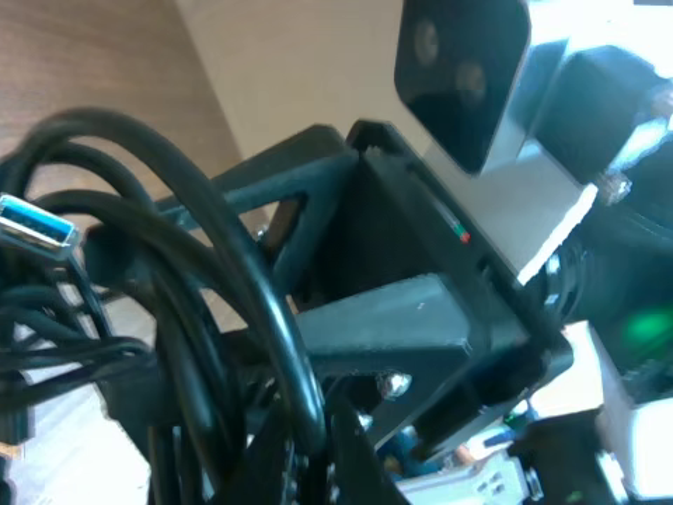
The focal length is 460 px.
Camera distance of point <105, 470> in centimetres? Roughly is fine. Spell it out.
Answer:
forty centimetres
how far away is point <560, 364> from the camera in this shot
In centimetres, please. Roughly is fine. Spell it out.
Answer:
eleven centimetres
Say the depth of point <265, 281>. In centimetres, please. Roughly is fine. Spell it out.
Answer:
seven centimetres
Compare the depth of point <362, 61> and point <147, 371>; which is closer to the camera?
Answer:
point <147, 371>
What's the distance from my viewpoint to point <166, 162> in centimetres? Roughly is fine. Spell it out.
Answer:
seven centimetres
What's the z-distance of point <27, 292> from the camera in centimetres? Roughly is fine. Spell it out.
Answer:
nine centimetres
